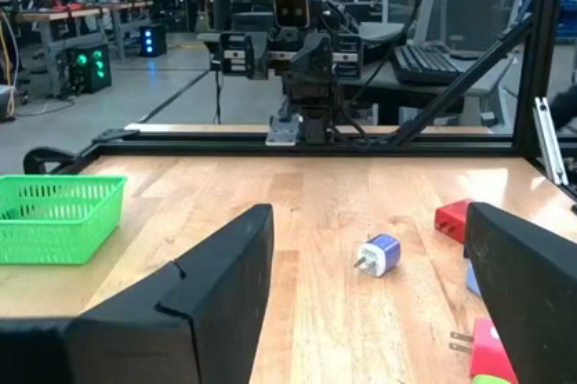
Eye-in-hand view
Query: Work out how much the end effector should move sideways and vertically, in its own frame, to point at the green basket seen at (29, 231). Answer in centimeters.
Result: 29.9 centimeters to the left / 17.4 centimeters down
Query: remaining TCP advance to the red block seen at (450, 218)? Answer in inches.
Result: ~14.3 inches
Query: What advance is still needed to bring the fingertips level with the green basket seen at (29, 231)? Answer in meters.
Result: ~0.276 meters
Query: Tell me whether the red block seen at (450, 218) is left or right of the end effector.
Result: right
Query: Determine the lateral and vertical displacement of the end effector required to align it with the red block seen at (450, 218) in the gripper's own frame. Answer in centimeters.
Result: 13.3 centimeters to the right / 20.9 centimeters down
